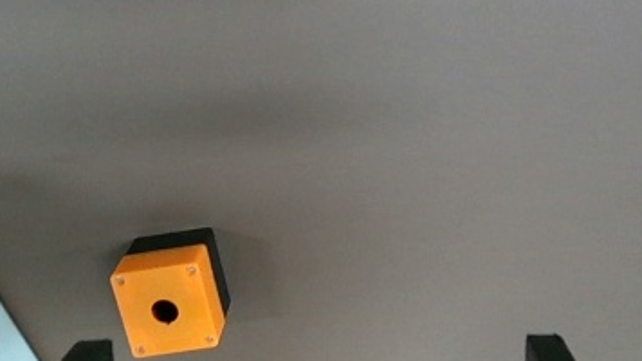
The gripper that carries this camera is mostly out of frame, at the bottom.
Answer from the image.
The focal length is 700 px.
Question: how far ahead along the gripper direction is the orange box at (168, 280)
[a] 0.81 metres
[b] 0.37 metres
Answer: [b]

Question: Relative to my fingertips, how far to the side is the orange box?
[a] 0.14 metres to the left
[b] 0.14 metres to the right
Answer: [a]

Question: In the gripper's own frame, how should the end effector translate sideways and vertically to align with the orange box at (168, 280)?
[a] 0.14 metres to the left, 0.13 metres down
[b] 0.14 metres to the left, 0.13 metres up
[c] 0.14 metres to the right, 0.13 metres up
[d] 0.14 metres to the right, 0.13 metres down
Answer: [a]

